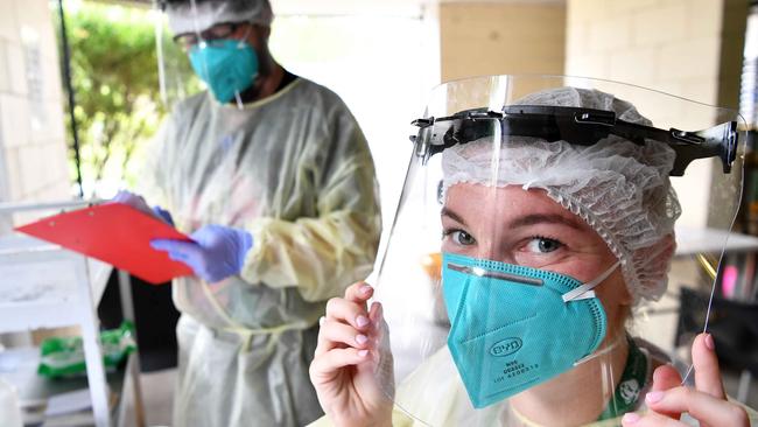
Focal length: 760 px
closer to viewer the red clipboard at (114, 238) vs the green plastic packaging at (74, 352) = red clipboard
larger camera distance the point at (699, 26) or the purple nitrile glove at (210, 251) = point at (699, 26)
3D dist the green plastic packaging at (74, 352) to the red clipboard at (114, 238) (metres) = 0.36
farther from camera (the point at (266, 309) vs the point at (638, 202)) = point at (266, 309)
